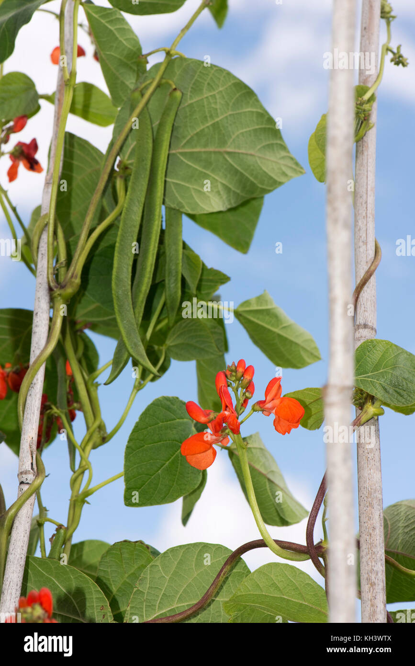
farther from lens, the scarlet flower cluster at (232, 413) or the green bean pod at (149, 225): the green bean pod
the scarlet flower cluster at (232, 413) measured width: 0.071 meters
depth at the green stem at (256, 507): 0.501 meters
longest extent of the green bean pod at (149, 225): 0.220 meters
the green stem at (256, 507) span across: 0.005 meters
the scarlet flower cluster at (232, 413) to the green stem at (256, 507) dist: 0.059 meters
